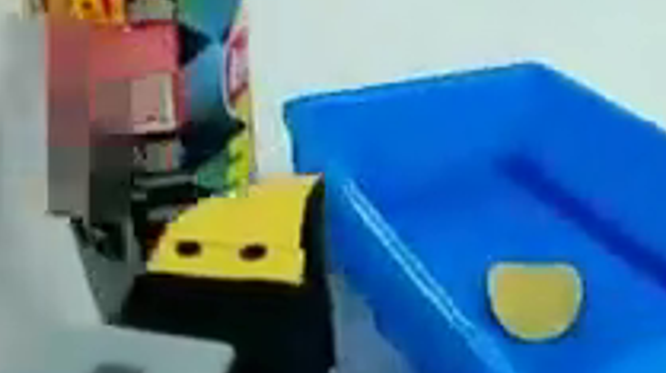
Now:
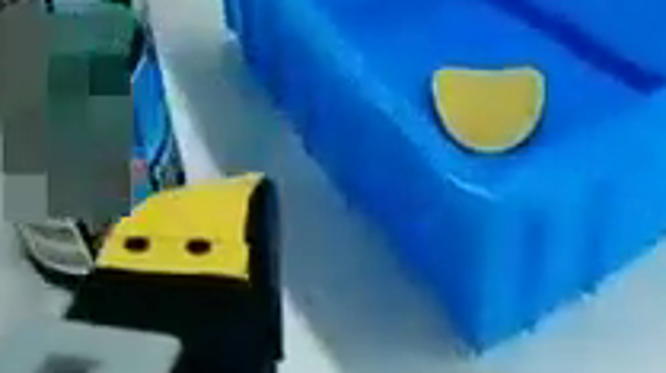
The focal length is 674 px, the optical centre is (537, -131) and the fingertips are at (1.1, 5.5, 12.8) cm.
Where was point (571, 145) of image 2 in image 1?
[609, 343]
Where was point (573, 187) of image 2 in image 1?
out of view
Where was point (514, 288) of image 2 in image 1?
out of view
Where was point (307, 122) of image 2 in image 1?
[378, 307]
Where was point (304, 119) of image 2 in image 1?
[374, 303]
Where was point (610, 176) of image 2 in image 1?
out of view
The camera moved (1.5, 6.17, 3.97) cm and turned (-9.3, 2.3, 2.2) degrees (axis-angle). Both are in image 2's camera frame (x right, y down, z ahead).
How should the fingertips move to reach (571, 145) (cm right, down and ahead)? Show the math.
Same point in image 1: (609, 343)
Lens distortion: too large to triangulate
Depth ≈ 14.2 cm
Right of the camera ≈ 0.8 cm
Down from the camera ≈ 6.2 cm
Offset = (right, down, depth) - fingertips = (0.8, 6.2, 14.2) - (1.1, 5.5, 12.8) = (-0.3, 0.7, 1.4) cm
Between the fingers? maybe
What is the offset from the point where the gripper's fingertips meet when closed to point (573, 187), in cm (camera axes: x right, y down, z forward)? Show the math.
Same point in image 1: out of view, so can't triangulate
Depth ≈ 13.7 cm
Right of the camera ≈ 0.8 cm
Down from the camera ≈ 7.0 cm
Offset = (right, down, depth) - fingertips = (0.8, 7.0, 13.7) - (1.1, 5.5, 12.8) = (-0.3, 1.5, 0.9) cm
Between the fingers? maybe
